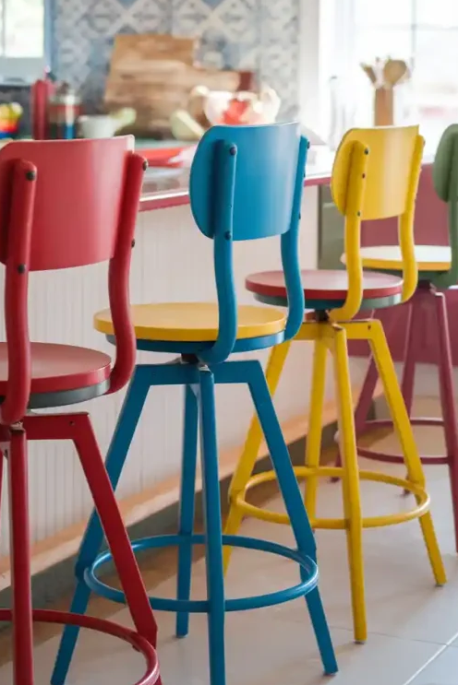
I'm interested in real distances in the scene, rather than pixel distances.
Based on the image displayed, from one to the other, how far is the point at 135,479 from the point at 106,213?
4.90 ft

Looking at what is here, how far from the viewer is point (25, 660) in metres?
2.09

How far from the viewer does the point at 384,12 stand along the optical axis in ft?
18.5

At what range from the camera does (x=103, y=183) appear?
2097mm

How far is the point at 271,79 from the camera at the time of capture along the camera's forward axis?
18.4 feet

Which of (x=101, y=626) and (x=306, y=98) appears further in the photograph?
(x=306, y=98)

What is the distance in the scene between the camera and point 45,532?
320cm

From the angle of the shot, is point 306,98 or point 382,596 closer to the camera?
point 382,596

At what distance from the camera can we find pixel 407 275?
3.31 meters

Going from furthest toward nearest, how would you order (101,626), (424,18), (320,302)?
1. (424,18)
2. (320,302)
3. (101,626)

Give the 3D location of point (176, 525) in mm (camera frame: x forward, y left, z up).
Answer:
(3662, 135, -472)

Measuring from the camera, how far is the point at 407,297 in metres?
3.33

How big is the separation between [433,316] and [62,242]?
3456 mm

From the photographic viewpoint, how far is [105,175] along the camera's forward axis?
6.89ft

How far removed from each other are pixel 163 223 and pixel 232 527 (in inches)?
32.4

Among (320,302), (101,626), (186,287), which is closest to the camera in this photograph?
(101,626)

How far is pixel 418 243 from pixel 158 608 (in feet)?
10.3

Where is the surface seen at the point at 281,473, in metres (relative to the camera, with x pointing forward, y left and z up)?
(2.72, -0.10, -0.25)

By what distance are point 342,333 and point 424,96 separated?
276 cm

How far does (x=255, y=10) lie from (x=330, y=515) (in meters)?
2.51

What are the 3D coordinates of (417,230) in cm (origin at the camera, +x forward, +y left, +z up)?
(535, -72, 43)

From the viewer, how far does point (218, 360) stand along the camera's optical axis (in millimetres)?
2468

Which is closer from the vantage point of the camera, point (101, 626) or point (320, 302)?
point (101, 626)
